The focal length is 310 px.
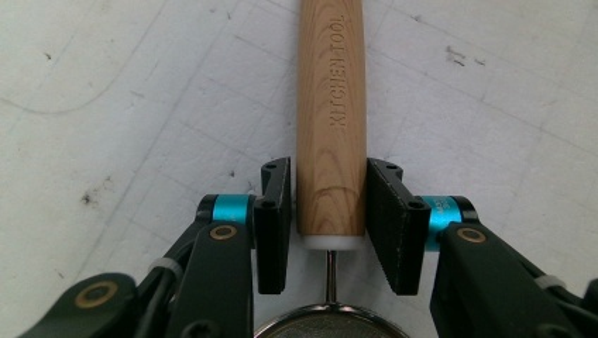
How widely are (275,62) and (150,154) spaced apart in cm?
5.8

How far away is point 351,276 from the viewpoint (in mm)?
106

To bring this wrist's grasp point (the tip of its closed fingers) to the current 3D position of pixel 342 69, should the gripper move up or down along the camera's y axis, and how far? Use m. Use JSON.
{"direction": "up", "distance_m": 0.036}

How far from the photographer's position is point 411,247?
0.068 meters

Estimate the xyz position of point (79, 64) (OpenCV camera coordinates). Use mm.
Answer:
(-84, -40, 116)

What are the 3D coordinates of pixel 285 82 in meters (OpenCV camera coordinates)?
(-0.005, -0.033, 0.116)

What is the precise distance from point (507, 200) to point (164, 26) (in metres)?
0.145

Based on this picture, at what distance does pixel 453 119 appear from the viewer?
0.374ft

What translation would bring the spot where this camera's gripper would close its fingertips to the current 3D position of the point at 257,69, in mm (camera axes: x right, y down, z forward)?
(-25, -45, 3)

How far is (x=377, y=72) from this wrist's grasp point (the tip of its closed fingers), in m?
0.049

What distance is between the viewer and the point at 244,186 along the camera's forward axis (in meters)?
0.110

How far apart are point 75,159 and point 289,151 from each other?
7.9cm

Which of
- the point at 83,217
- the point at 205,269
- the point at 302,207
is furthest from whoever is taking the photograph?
the point at 83,217

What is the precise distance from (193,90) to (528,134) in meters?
0.126

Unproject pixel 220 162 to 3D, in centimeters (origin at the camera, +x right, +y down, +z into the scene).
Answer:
(-2.9, -0.2, 11.2)

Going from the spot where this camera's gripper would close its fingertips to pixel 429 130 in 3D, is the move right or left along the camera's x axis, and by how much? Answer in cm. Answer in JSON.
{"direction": "right", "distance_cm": 3.9}

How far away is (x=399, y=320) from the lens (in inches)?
4.11

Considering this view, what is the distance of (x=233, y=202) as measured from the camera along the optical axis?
74 mm

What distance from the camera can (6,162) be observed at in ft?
0.365

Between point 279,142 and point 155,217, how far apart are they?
0.052m

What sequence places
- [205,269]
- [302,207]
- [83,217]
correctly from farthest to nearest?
[83,217] > [302,207] > [205,269]

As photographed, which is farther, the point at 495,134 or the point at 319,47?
the point at 495,134

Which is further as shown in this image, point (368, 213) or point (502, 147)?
point (502, 147)

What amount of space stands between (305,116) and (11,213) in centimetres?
11.1

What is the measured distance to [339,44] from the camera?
0.090 metres

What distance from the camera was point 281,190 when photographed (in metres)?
0.075

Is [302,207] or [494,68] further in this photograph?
[494,68]
